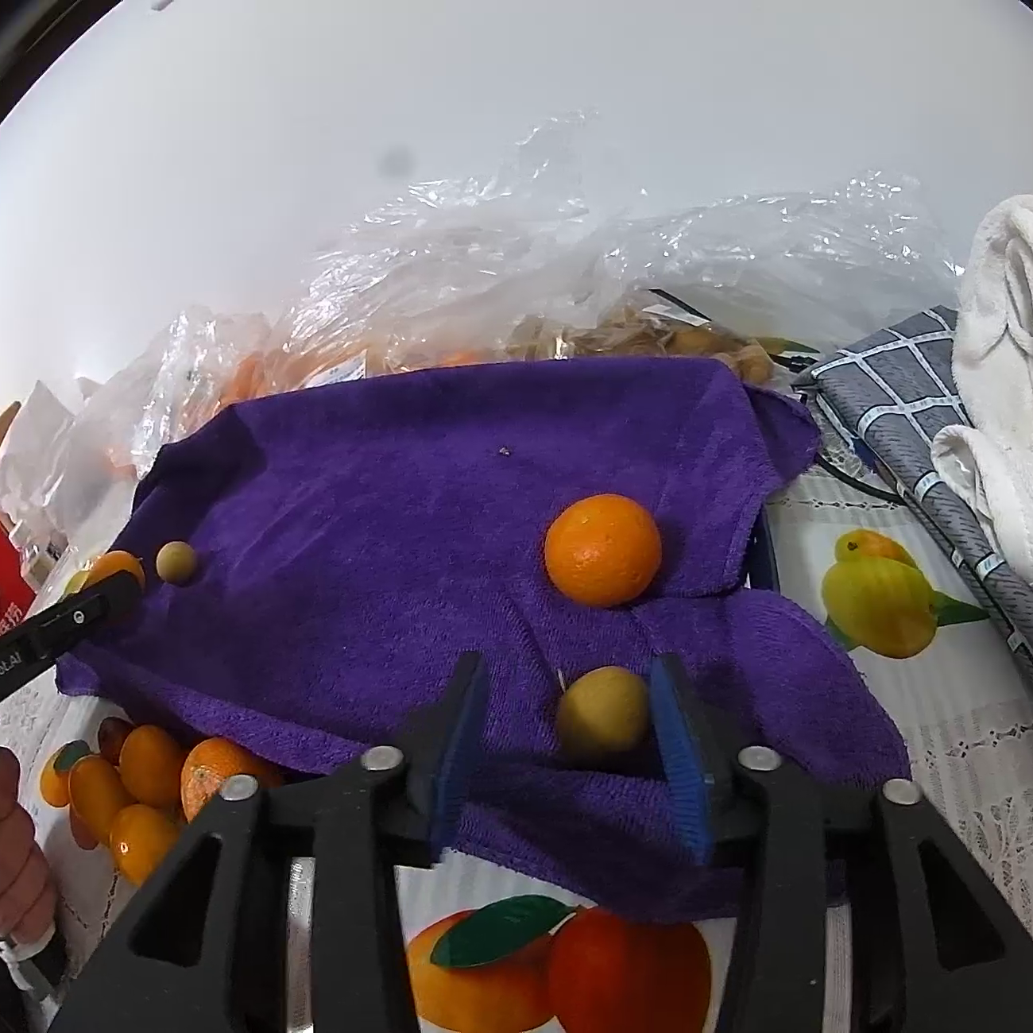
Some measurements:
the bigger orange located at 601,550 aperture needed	38 mm
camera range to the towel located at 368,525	217 mm
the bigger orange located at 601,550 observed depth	152 mm
